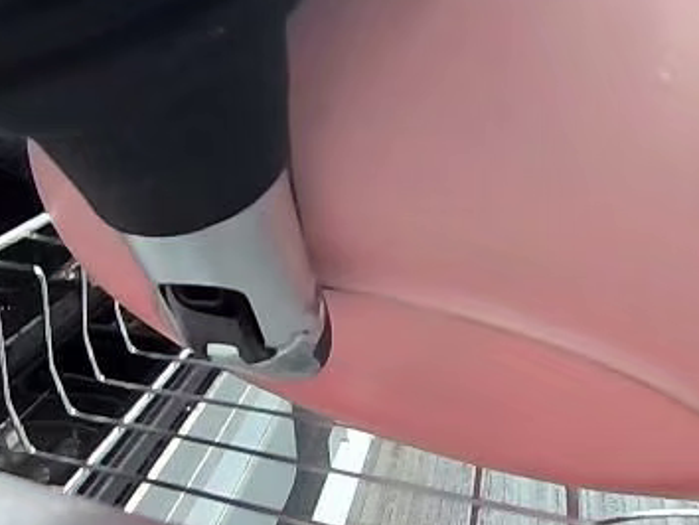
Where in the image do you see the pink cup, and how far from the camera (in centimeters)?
[585,180], 7.7 centimeters

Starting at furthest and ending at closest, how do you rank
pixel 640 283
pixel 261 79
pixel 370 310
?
pixel 370 310
pixel 640 283
pixel 261 79

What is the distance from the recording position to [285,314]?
89 millimetres

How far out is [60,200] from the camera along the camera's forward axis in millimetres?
124

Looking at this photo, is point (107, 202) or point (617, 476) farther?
point (617, 476)

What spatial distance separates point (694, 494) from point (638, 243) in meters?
0.098

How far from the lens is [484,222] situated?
0.261 ft

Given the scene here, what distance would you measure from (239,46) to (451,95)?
0.032 meters

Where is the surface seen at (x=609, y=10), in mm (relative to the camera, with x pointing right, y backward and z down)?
(29, -72, -29)

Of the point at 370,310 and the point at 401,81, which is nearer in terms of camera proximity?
the point at 401,81

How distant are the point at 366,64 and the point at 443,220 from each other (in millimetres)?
23

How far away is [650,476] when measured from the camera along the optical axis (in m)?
0.151

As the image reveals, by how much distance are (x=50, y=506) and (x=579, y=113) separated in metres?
0.119

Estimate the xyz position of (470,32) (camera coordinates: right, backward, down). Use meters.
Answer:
(0.014, -0.073, -0.028)

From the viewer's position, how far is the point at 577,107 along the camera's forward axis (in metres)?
0.074

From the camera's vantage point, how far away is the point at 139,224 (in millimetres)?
70

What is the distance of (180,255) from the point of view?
0.075 meters

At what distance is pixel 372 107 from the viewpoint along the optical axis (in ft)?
0.250
